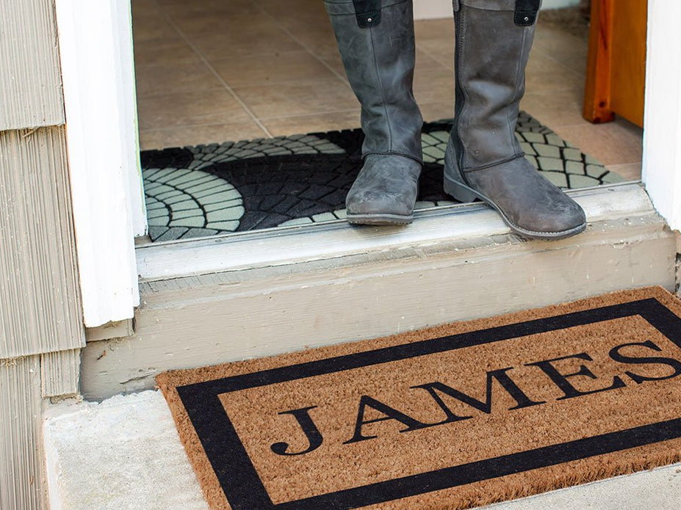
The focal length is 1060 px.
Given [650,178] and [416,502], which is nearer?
[416,502]

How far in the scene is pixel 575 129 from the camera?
7.46 feet

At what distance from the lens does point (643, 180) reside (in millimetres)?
1895

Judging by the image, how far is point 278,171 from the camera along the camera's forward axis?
6.76 feet

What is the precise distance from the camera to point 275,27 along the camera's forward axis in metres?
3.10

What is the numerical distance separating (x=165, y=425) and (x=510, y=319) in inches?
23.5

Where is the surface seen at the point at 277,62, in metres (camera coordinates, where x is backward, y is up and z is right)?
(-2.78, 0.51, -0.17)

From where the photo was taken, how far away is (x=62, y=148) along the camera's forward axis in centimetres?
150

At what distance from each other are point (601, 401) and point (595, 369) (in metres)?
0.09

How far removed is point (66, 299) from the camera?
1566mm

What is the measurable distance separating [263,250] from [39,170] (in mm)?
377

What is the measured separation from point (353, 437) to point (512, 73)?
0.67 metres

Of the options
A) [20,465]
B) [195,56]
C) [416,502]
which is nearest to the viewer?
[416,502]

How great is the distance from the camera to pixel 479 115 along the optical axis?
1.78 m

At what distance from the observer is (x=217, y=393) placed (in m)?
1.62

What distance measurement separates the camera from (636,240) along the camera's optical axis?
1820 mm

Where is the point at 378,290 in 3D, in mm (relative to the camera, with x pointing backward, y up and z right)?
(-1726, -59, 63)

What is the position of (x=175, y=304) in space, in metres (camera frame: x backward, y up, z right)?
(-1.64, -0.08, -0.25)

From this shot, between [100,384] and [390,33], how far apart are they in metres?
0.74

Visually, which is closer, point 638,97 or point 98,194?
point 98,194

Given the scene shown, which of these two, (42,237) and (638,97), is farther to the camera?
(638,97)

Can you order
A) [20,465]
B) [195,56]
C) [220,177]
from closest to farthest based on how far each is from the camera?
[20,465] → [220,177] → [195,56]

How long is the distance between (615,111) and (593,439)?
105 centimetres
